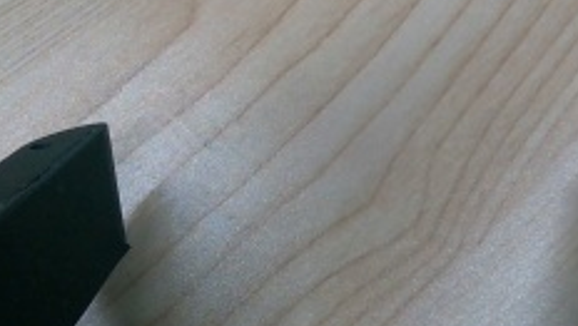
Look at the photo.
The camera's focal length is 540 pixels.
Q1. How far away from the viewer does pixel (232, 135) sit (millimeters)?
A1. 106 millimetres

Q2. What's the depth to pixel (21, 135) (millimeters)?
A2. 110 millimetres

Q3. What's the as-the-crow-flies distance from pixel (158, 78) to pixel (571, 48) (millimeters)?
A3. 86 millimetres

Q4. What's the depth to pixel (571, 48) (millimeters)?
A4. 107 millimetres

